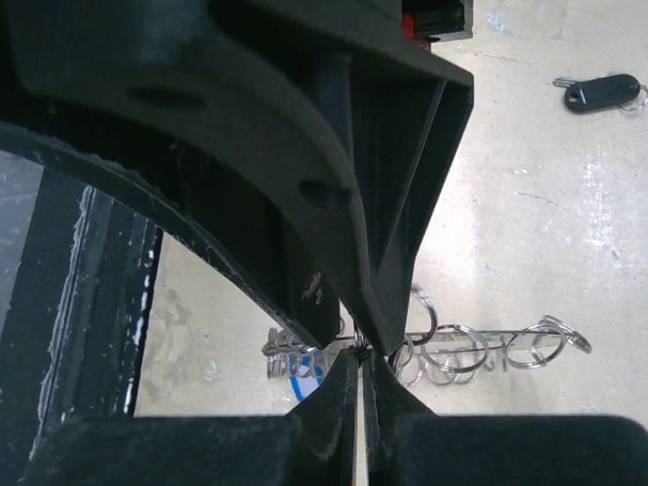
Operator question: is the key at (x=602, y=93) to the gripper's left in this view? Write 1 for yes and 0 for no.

0

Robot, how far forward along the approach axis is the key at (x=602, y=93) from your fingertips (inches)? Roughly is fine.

approx. 8 inches

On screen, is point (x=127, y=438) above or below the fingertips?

below

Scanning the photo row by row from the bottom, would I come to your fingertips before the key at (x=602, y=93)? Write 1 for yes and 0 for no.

1

